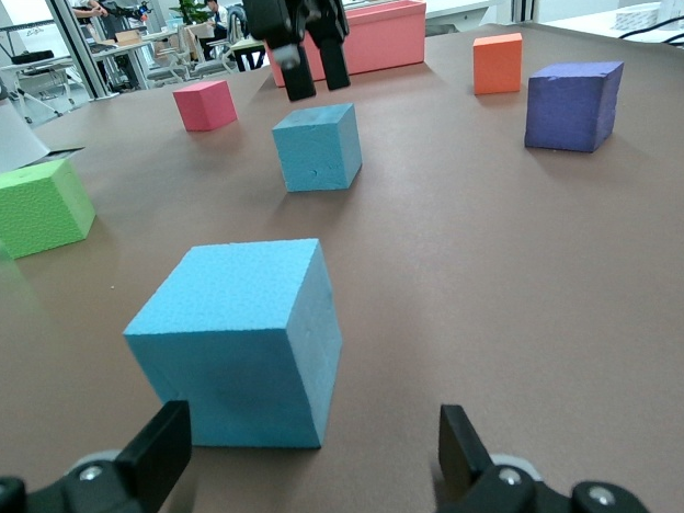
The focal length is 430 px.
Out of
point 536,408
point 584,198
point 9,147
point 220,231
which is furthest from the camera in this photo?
point 9,147

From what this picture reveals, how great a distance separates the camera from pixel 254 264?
17.0 cm

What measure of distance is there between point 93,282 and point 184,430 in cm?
21.3

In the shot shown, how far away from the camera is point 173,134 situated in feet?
2.185

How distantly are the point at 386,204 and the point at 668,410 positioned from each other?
227 millimetres

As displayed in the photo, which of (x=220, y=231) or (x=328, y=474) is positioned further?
(x=220, y=231)

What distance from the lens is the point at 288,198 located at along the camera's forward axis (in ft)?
1.251

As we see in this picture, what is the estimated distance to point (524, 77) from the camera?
2.007ft

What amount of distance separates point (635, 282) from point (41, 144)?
2.511ft

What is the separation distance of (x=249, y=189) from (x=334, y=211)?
0.378 ft

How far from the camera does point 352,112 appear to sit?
38.8cm

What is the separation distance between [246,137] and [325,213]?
11.61 inches

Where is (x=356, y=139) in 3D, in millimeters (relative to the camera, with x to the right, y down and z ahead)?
(14, -110, 402)

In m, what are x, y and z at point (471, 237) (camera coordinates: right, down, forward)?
(0.085, -0.013, 0.278)

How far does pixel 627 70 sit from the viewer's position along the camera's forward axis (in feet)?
1.820

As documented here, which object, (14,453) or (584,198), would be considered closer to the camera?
(14,453)

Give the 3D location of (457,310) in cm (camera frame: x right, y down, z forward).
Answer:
(6.0, 2.8, 22.1)

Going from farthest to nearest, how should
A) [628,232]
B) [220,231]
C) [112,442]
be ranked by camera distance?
[220,231] > [628,232] > [112,442]

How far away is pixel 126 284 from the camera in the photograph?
0.302m

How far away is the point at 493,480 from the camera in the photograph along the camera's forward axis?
0.101 metres

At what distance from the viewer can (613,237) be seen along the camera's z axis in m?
0.252

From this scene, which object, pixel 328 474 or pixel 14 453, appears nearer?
pixel 328 474

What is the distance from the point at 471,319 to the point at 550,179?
0.584 ft
